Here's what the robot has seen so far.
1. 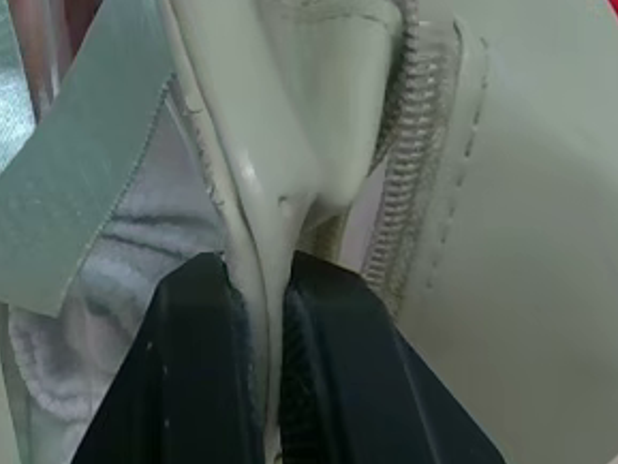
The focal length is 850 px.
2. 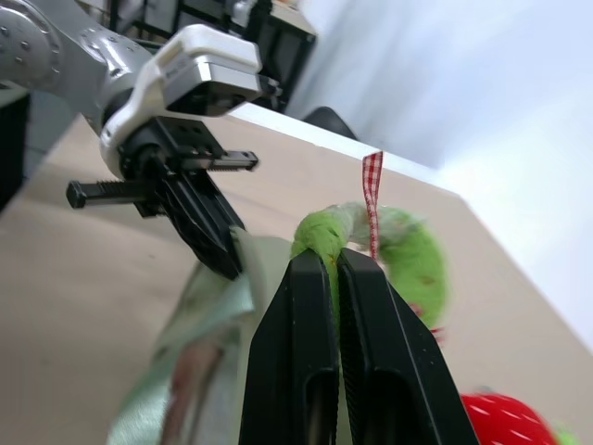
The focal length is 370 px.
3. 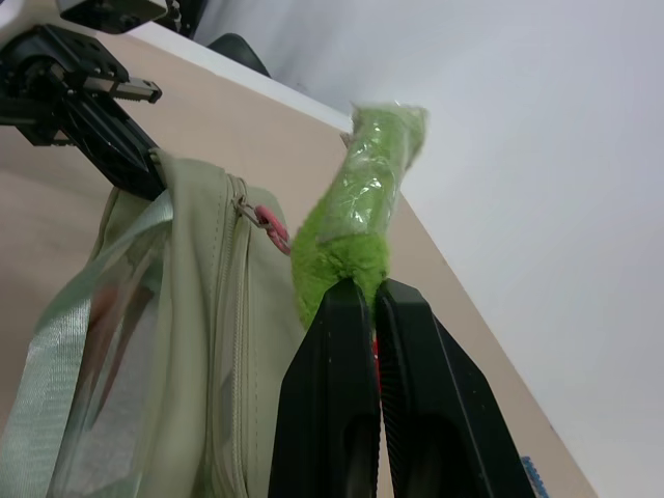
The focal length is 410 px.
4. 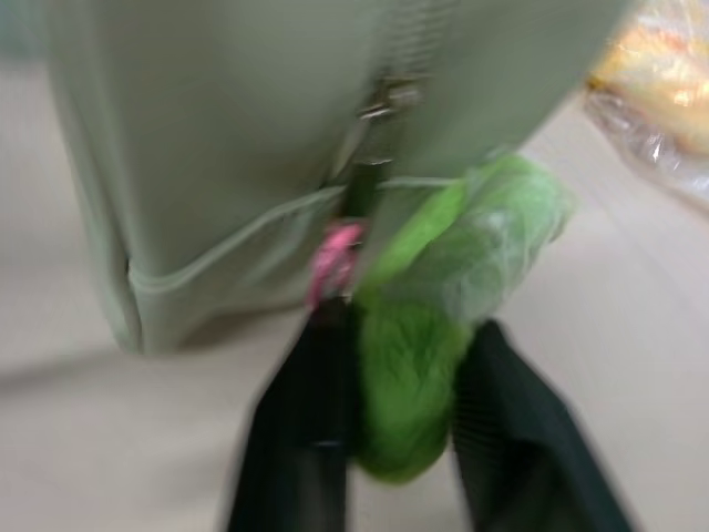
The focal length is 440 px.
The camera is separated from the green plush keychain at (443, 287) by 7.1 centimetres.
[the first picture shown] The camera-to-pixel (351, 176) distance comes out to 9.2 centimetres.
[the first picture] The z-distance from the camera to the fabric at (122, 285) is 12.6 centimetres.
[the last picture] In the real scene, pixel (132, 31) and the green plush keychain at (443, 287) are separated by 5.7 centimetres, point to point.
